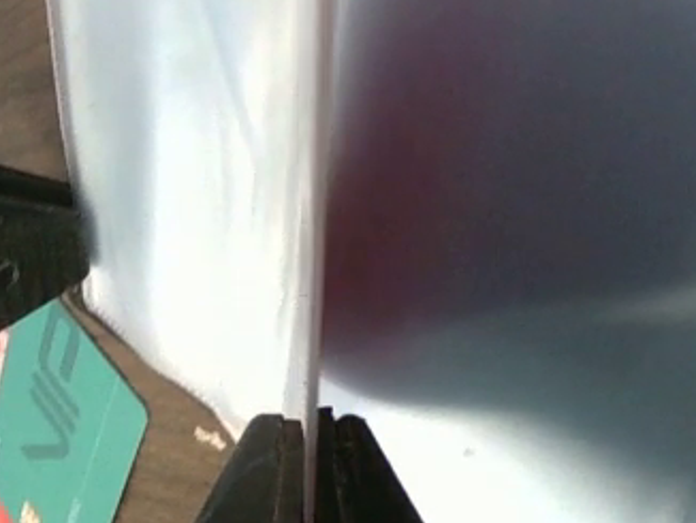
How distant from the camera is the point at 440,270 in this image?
11.3cm

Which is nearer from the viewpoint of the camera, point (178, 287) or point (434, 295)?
point (434, 295)

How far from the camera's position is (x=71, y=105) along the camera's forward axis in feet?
0.523

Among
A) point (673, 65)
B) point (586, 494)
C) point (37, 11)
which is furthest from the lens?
point (37, 11)

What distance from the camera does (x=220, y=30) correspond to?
4.96 inches

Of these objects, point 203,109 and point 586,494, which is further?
point 203,109

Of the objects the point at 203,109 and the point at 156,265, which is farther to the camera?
the point at 156,265

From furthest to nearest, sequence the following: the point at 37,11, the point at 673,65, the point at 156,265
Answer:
the point at 37,11 > the point at 156,265 > the point at 673,65

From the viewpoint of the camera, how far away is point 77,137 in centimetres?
16.0

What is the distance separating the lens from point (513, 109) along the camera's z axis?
100 millimetres

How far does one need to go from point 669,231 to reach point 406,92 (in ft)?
0.120

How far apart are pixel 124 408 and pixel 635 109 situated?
0.457 ft

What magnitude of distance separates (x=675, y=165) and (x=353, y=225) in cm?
4.6

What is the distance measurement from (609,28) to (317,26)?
0.137ft

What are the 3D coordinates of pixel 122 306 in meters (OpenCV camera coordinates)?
(-0.046, 0.009, 0.170)

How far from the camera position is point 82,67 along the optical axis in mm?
152

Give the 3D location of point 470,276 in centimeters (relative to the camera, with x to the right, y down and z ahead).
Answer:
(1.6, 0.2, 11.1)

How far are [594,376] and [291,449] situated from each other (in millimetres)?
40

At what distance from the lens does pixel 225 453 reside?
0.171m

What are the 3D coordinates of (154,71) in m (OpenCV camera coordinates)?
(-0.033, -0.032, 0.138)

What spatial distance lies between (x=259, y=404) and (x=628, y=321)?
0.071 m

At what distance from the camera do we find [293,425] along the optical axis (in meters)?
0.091

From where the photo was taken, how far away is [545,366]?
0.352ft
